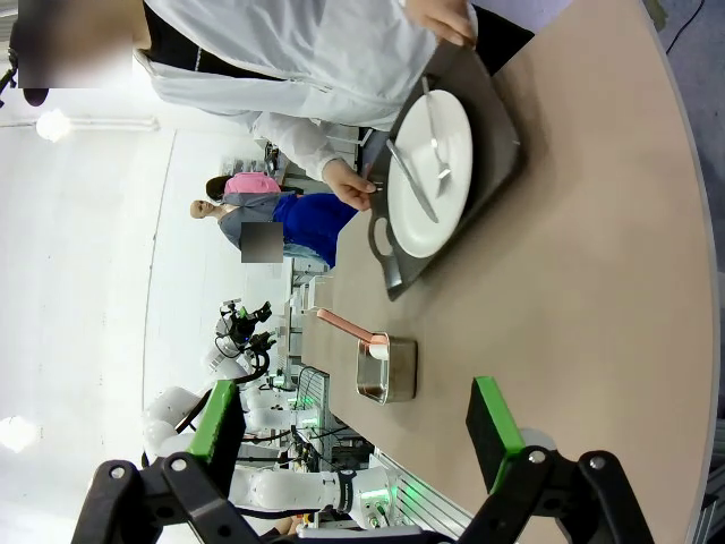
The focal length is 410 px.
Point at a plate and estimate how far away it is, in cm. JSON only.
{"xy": [421, 237], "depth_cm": 63.4}
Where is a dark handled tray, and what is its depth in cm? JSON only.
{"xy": [454, 70], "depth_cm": 55.3}
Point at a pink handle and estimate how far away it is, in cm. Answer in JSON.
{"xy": [364, 334], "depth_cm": 73.7}
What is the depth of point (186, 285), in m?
4.779
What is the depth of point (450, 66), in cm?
56.1
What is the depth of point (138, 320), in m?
4.489
